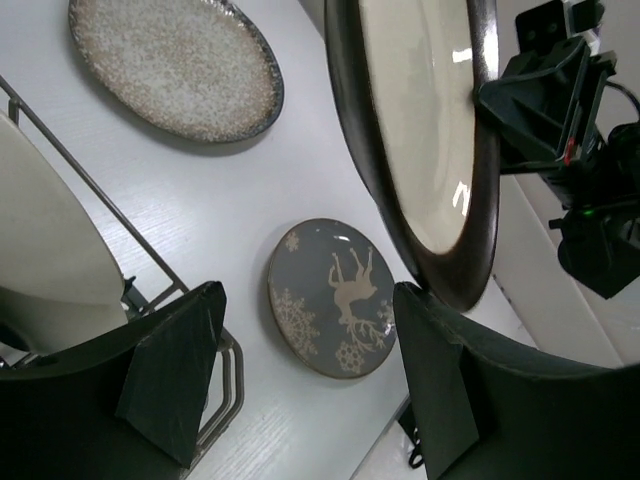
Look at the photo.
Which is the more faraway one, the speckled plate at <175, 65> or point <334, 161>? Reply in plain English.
Comparing the speckled plate at <175, 65> with point <334, 161>, the object at greater depth is point <334, 161>.
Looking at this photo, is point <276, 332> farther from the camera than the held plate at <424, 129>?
Yes
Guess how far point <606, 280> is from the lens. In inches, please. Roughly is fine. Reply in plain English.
The estimated depth of point <606, 280> from the camera is 14 inches.
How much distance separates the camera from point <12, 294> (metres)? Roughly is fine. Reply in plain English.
Point <12, 294> appears at a camera distance of 0.19 metres.
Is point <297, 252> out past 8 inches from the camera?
Yes
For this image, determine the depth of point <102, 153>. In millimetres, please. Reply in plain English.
Along the camera's viewing axis, point <102, 153> is 411 millimetres out.
